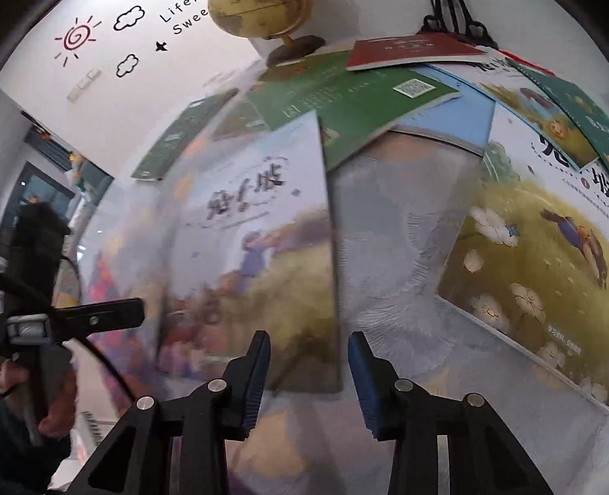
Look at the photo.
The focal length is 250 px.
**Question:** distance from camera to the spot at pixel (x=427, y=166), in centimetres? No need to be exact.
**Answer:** approximately 15 cm

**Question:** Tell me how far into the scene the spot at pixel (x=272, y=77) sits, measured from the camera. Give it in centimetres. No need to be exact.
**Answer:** approximately 33 cm

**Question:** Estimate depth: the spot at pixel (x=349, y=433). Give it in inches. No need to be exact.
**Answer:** approximately 4 in

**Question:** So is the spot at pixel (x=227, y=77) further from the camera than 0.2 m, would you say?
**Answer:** yes

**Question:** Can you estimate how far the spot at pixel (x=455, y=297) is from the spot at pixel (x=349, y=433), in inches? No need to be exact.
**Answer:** approximately 3 in

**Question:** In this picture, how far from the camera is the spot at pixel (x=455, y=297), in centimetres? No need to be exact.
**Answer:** approximately 10 cm

